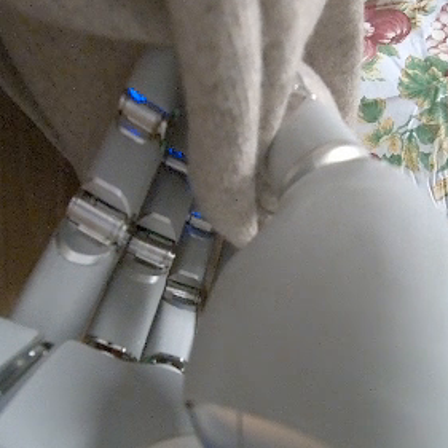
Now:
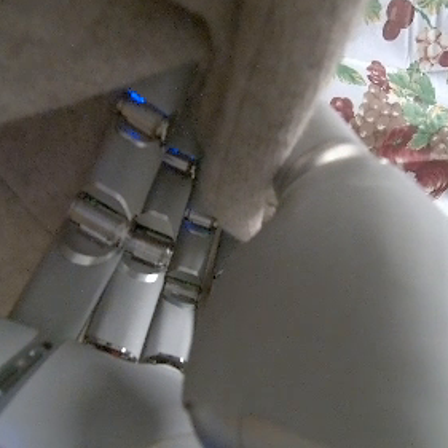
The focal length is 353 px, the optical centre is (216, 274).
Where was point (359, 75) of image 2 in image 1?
out of view
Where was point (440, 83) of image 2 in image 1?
out of view
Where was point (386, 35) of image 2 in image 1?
out of view
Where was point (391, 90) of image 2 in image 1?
out of view
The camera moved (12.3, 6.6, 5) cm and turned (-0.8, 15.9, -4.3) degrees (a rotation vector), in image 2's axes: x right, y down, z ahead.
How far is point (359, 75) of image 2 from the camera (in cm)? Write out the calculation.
Same point in image 1: out of view, so can't triangulate
Depth ≈ 50.0 cm
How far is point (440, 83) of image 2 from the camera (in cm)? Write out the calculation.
Same point in image 1: out of view, so can't triangulate
Depth ≈ 53.5 cm
